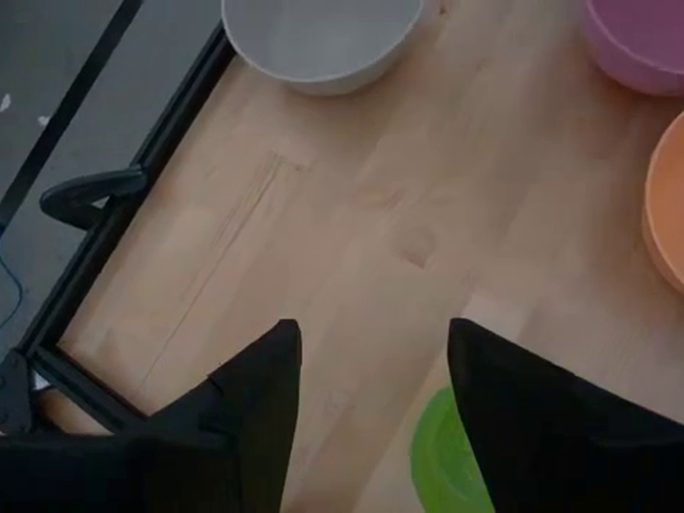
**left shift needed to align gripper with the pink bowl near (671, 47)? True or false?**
False

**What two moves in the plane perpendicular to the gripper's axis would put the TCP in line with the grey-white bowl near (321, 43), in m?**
Left: 0.028 m, up: 0.101 m

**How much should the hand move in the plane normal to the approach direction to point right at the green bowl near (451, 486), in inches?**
Right: 2.8 in, down: 8.5 in

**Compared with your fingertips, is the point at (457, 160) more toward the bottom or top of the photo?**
Top

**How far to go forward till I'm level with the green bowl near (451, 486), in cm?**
16.4 cm

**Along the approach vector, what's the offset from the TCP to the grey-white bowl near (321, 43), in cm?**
38.0 cm

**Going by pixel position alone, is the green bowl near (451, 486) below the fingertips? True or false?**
True

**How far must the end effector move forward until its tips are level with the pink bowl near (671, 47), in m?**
0.304 m

